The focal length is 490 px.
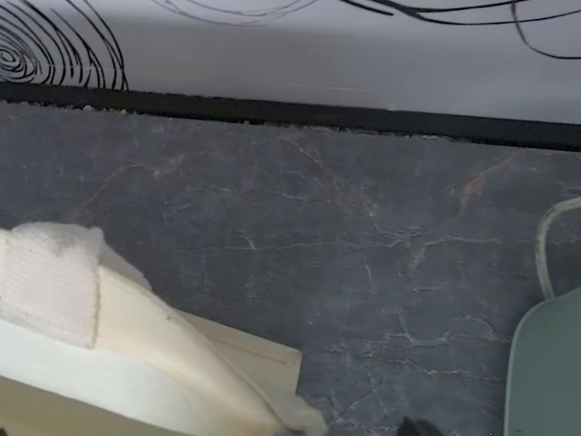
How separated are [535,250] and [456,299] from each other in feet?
0.245

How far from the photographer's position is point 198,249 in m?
0.440

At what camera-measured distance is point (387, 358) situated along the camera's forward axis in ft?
1.351

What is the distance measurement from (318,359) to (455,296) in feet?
0.390

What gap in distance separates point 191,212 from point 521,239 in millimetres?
277

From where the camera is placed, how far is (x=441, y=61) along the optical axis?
1.435ft

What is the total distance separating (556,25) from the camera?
1.280ft

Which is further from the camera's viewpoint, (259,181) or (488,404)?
(259,181)

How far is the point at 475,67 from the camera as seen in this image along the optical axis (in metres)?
0.440

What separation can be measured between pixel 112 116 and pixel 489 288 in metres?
0.378

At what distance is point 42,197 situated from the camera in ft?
1.505

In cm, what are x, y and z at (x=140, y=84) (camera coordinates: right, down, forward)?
(-17.0, -14.0, 51.8)

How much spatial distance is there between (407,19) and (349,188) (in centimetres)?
14.1

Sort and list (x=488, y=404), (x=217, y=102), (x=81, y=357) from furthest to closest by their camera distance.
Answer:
(x=217, y=102) > (x=488, y=404) > (x=81, y=357)

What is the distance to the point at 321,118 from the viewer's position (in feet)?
1.635

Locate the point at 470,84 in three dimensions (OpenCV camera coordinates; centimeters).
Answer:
(15.3, -11.2, 45.8)

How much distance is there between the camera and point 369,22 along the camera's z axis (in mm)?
407

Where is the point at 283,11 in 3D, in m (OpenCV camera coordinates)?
(-0.008, -0.163, 0.405)

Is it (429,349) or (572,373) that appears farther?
(429,349)

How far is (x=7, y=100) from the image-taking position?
0.512 metres

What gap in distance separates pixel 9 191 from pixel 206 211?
0.211 meters

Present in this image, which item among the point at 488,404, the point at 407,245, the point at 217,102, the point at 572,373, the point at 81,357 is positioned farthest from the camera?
the point at 217,102

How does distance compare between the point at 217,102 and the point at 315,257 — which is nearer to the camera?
the point at 315,257
